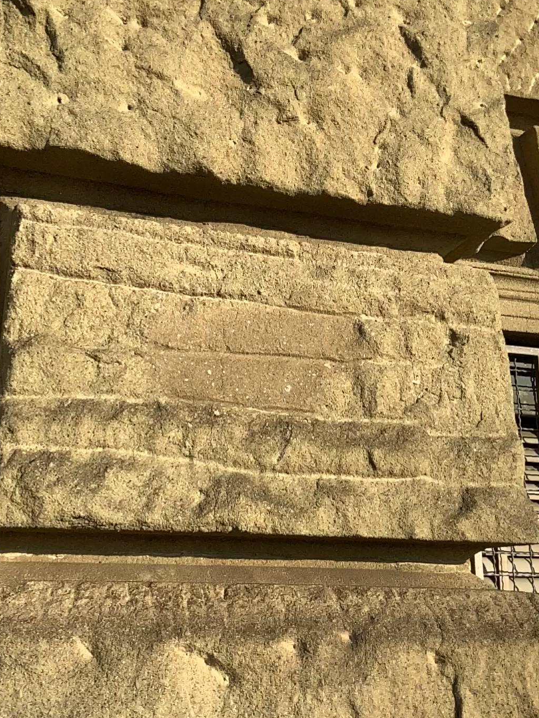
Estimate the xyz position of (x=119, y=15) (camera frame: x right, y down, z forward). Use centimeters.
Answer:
(-22, -51, 123)

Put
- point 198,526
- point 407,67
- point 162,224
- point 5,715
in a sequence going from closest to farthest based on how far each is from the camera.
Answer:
point 5,715 < point 198,526 < point 162,224 < point 407,67

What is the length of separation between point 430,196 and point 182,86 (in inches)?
16.5

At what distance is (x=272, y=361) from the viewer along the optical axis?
46.4 inches

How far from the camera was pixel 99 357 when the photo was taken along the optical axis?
3.59 ft

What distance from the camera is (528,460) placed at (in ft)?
6.47

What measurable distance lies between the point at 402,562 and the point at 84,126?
782mm

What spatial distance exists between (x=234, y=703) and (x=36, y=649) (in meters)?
0.24

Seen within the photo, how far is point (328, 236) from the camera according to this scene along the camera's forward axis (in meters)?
1.34

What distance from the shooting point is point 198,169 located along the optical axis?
1.21 m

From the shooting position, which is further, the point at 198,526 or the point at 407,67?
the point at 407,67

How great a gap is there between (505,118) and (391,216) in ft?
1.38

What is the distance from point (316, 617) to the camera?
106 centimetres

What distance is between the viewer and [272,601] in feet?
3.51

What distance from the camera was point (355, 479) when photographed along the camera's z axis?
1142mm

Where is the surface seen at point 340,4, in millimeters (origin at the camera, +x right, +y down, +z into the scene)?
(115, -577, 1358)

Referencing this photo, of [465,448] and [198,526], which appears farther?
[465,448]

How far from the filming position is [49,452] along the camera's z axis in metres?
1.03

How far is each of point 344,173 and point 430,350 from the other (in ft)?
1.00

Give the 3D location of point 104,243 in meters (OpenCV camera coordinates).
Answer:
(-0.23, -0.16, 1.16)

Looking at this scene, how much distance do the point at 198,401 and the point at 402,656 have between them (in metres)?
0.42

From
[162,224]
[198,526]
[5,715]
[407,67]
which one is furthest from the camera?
[407,67]

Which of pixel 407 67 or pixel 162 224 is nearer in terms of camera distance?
pixel 162 224
